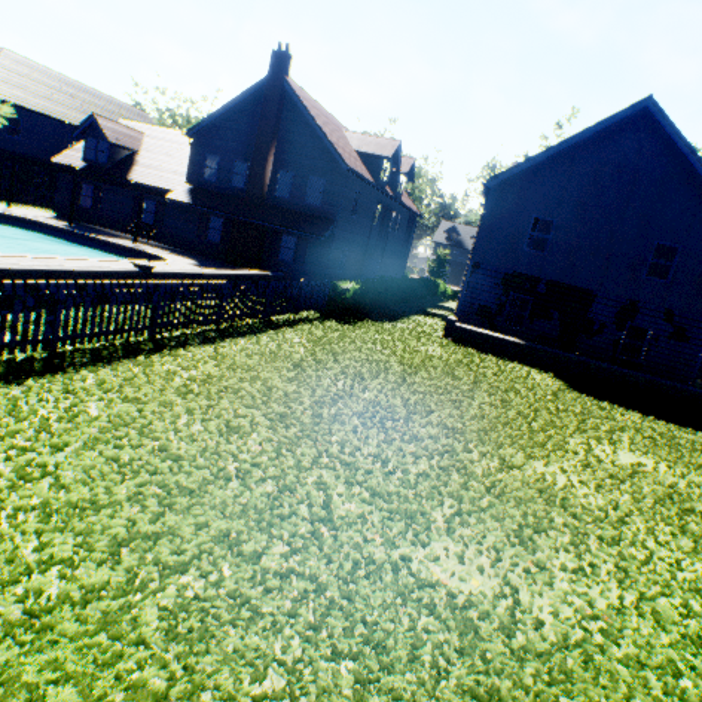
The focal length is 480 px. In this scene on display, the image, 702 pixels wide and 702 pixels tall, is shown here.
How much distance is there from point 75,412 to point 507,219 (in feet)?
61.7

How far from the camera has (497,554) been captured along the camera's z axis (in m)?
5.69

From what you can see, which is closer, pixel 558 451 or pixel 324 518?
pixel 324 518

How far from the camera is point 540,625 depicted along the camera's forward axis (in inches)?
182

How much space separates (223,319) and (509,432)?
8.15 m

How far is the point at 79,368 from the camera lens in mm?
8342

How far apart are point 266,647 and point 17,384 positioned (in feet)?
18.9

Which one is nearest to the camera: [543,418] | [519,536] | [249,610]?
[249,610]

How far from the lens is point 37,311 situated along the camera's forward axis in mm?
8294

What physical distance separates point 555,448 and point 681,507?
2.34m

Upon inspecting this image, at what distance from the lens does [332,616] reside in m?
4.28

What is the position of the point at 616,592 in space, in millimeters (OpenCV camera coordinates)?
(3116, 2812, 5493)

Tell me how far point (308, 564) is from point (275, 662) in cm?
110

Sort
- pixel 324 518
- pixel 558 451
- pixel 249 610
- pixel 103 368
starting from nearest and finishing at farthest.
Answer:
pixel 249 610 → pixel 324 518 → pixel 103 368 → pixel 558 451

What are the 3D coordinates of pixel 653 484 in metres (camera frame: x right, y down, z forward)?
(5.95, 2.60, 9.09)

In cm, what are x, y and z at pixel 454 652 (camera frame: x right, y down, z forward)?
(91, 259, 416)

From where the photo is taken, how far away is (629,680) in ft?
13.8

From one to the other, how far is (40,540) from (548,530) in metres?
5.89

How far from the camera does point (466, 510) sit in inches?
251

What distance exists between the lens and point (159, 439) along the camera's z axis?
660cm

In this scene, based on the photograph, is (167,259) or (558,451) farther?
(167,259)

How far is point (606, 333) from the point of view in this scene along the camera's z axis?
65.5 feet

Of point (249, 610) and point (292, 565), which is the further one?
point (292, 565)
